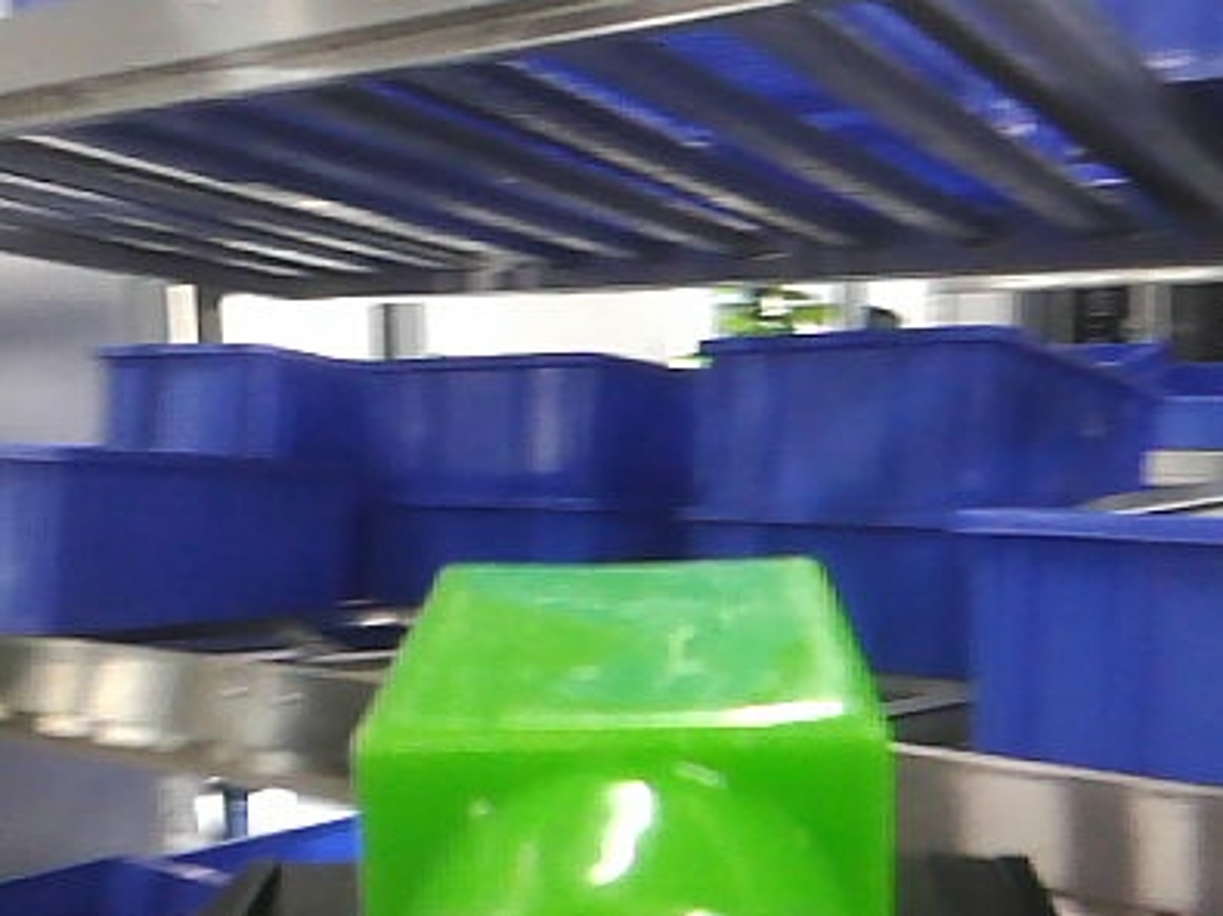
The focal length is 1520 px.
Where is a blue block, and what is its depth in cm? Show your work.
Position in the image: (902, 422)
Opposite edges: (922, 329), (922, 518)
Apparent size = 518 − 329 = 189 px
Actual size ≈ 16.3 cm
Depth = focal length × actual size ÷ apparent size = 1520 × 16.3 ÷ 189 = 131.1 cm
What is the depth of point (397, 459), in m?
1.66
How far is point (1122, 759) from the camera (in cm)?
93.5
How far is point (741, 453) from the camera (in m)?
1.40
